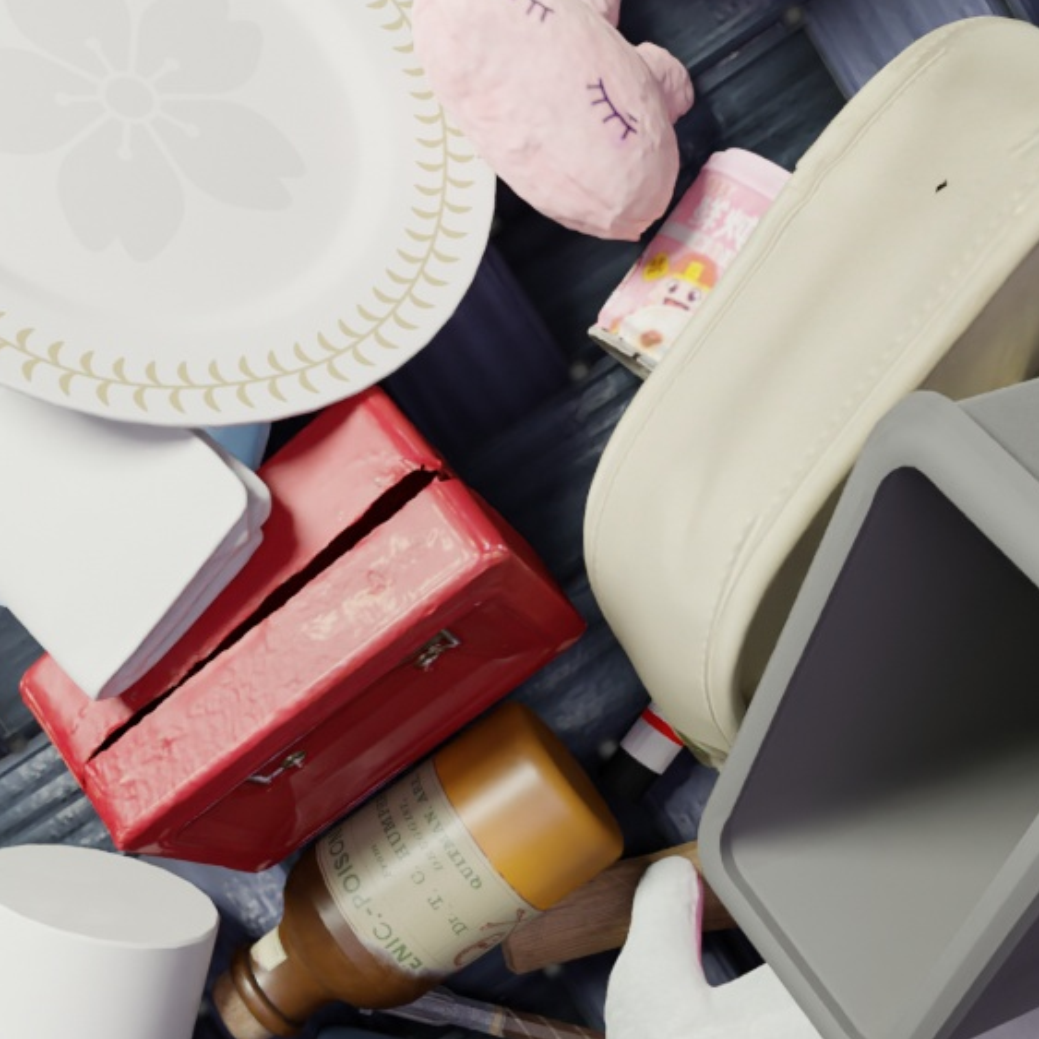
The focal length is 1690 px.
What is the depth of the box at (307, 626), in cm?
56.1
